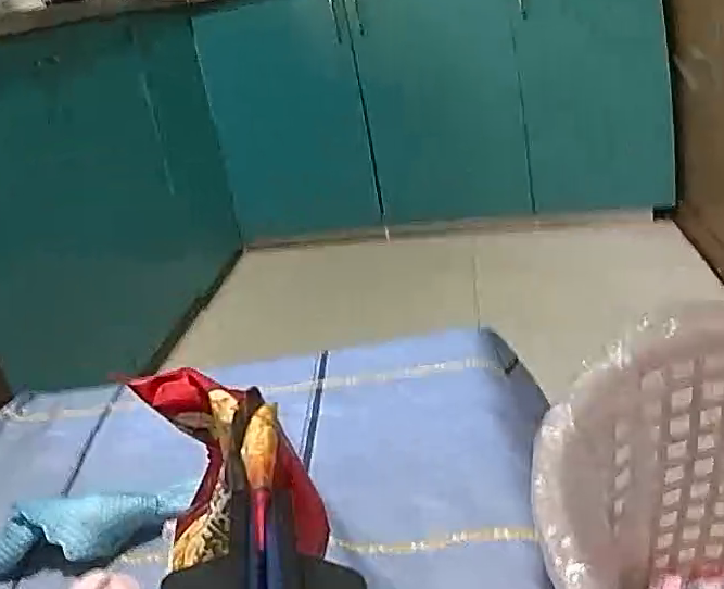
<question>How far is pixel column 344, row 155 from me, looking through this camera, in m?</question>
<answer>I'd say 1.871m.</answer>
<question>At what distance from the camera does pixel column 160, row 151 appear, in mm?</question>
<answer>Roughly 1498mm.</answer>
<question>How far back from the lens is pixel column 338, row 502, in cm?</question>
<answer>Estimated at 34.0cm.</answer>
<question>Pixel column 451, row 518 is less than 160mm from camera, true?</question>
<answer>no</answer>
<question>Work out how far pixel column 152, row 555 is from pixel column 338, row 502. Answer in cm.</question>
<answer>Straight line: 10.3cm.</answer>
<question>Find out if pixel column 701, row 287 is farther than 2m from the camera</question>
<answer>no</answer>
